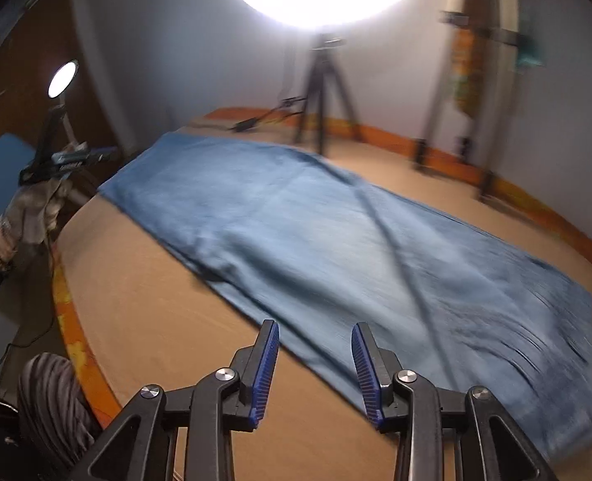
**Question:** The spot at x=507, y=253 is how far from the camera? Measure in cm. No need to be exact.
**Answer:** 23

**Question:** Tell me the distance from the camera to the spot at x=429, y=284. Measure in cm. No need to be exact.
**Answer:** 23

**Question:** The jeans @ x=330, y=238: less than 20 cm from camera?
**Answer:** No.

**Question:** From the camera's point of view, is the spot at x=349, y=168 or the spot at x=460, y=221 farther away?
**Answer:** spot at x=349, y=168

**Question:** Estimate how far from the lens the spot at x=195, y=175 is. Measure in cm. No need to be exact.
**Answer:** 41

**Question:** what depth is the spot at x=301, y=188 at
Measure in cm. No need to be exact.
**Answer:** 34

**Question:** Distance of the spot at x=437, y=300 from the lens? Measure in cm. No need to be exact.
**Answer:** 21

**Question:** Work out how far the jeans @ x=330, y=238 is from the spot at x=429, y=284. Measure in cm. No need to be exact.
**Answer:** 12

